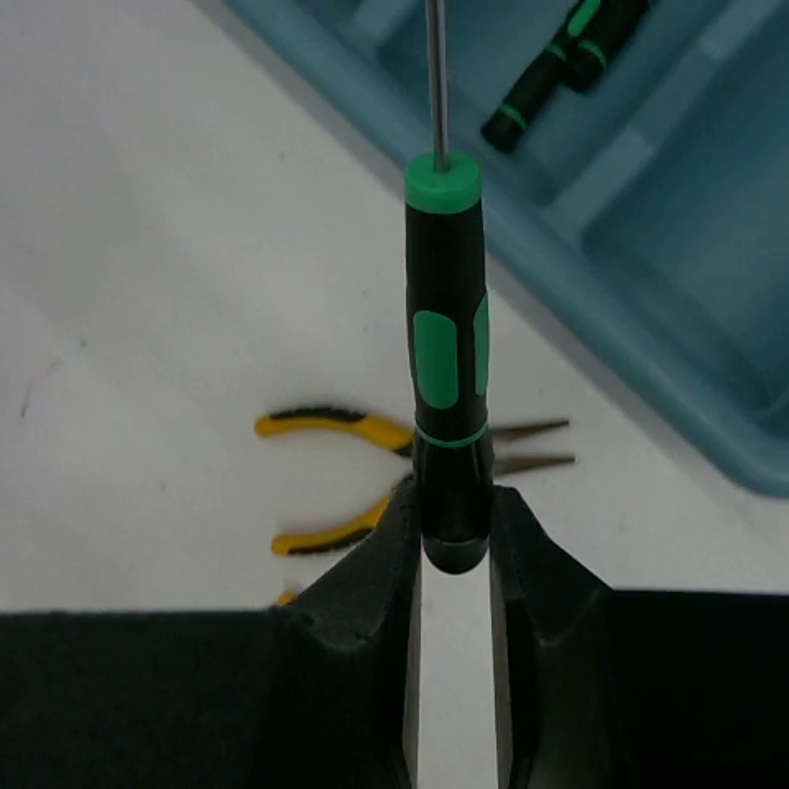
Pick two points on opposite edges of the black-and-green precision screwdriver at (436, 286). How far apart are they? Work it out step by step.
Physical size ≈ 1.2 cm
Opposite edges: (407, 288), (484, 285)
Size in pixels = √((484 - 407)² + (288 - 285)²) = 77 px
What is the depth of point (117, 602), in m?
0.356
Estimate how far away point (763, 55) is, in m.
0.268
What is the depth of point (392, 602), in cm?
8.1
